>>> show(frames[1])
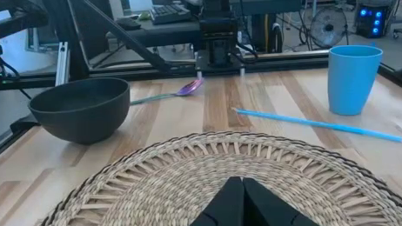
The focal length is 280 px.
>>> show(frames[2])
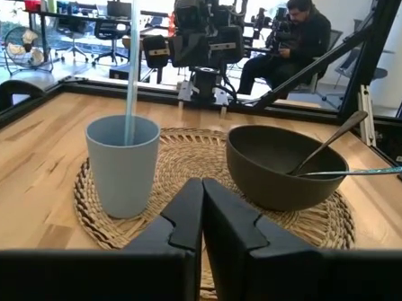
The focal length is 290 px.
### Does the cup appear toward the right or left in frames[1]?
right

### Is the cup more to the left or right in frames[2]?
left

